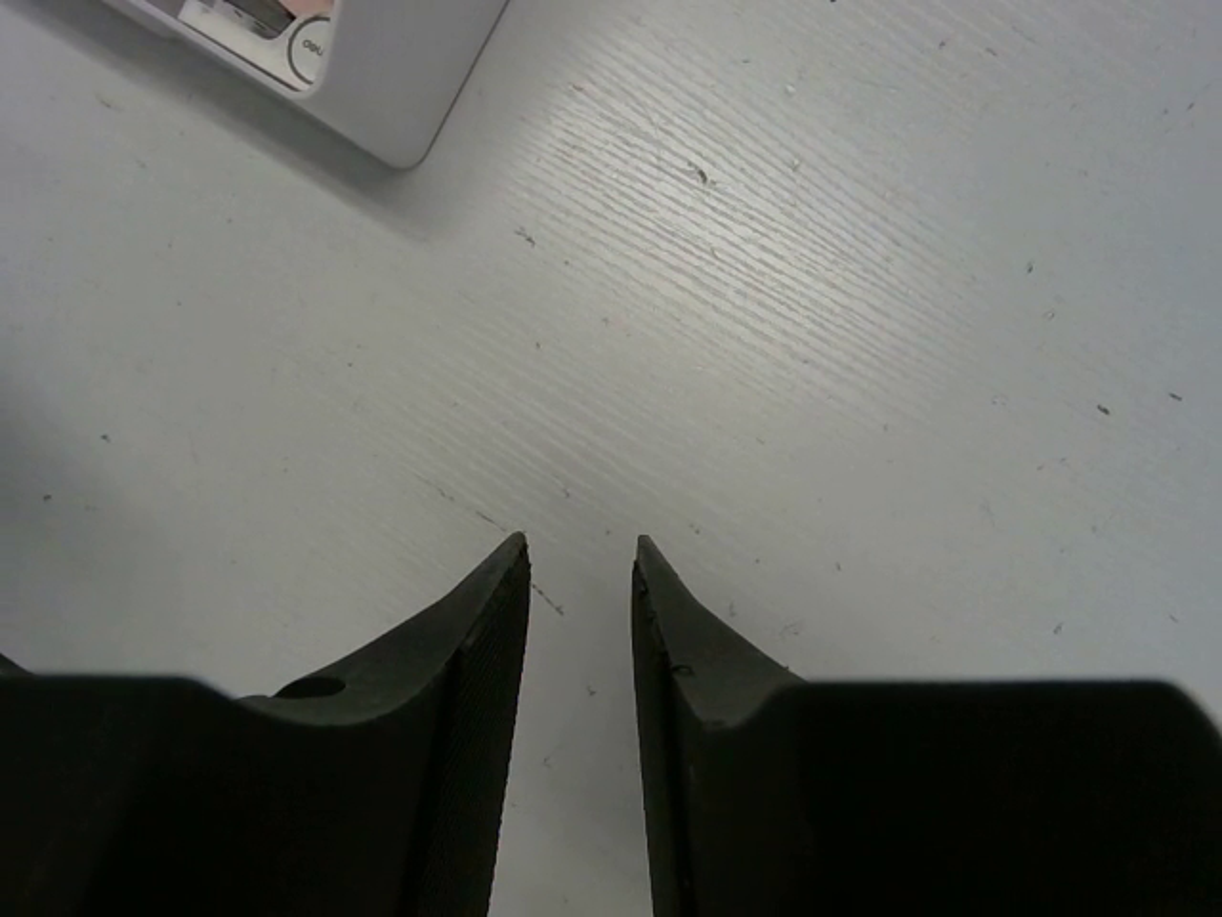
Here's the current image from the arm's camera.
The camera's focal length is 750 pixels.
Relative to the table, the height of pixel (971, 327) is 0.0 centimeters.
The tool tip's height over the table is 11.1 centimeters.
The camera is 25.6 centimeters above the table.
